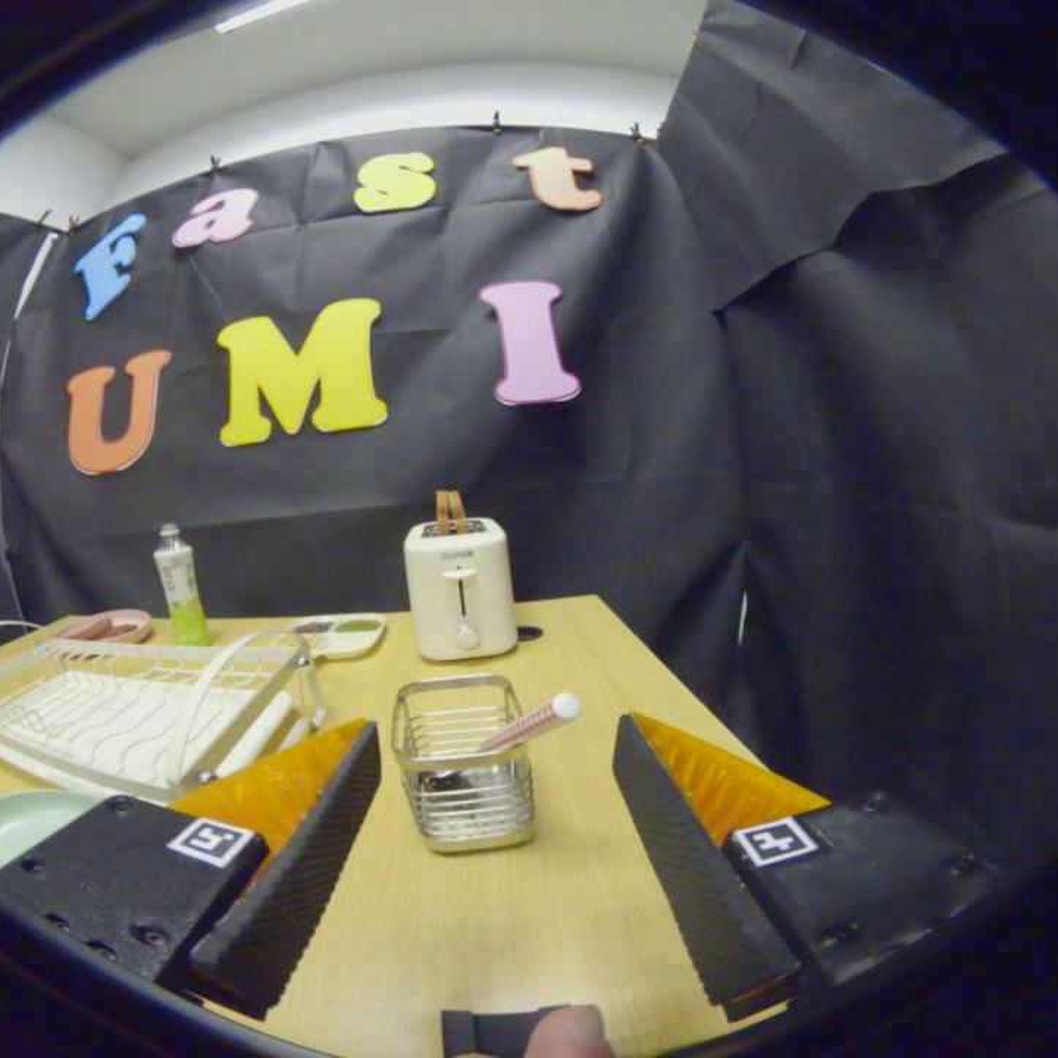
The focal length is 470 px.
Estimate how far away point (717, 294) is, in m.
0.743
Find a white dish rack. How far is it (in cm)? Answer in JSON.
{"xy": [125, 713], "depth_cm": 31.6}
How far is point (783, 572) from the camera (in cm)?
73.7
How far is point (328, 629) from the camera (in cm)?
64.4
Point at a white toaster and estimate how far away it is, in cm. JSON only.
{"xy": [460, 588], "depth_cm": 52.2}
